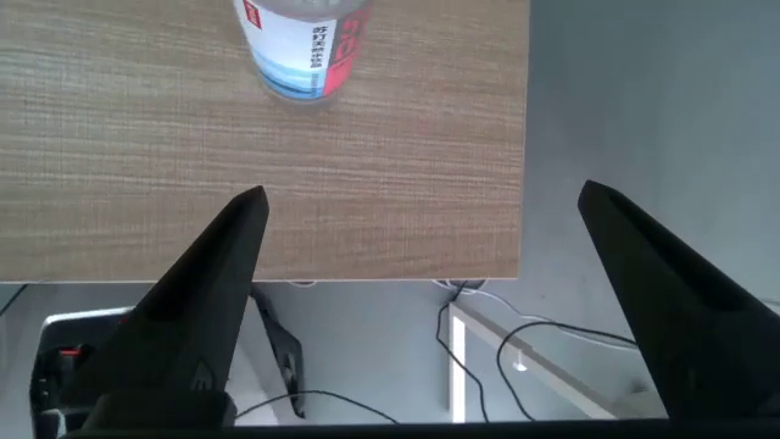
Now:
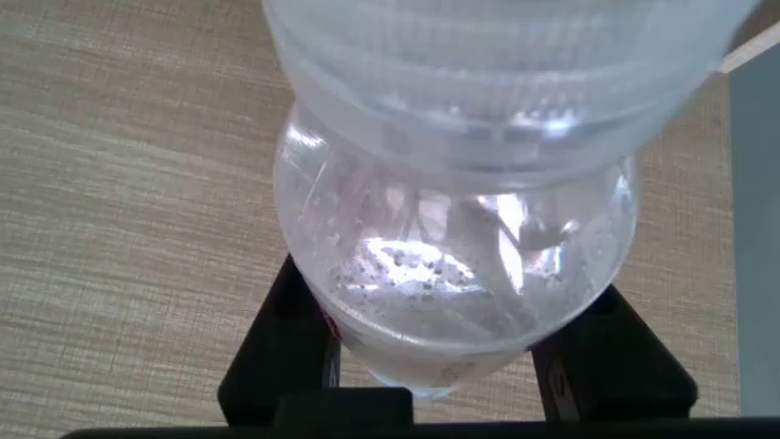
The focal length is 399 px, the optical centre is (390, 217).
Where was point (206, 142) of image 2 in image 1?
out of view
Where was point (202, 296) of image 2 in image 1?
[90, 64]
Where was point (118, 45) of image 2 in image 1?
out of view
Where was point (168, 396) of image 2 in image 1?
[83, 142]
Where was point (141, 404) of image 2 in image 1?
[62, 149]
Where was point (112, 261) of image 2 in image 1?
out of view
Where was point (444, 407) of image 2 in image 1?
[305, 134]
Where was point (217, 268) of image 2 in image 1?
[97, 40]
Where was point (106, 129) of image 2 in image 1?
out of view
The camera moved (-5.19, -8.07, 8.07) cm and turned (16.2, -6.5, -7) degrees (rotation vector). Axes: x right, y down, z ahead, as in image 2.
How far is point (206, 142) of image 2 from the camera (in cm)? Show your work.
In image 1: out of view, so can't triangulate
Depth by eye: about 22.0 cm
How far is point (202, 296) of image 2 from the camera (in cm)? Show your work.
In image 1: (90, 64)
Lens distortion: small
Without the rotation = (90, 64) rotated by (-16.2, 6.5, 7) degrees = (184, 162)
Shift in y = 162 - 296 = -134 px
Pixels from centre = 162 - 217 = -55 px
Depth = (focal length * move down - pixels from centre * move ahead) / shift = (399 * (-8.07) - (-55) * 8.07) / (-134) = (-3219.93 - (-443.85)) / (-134) = -2776.08 / (-134) = 20.7 cm
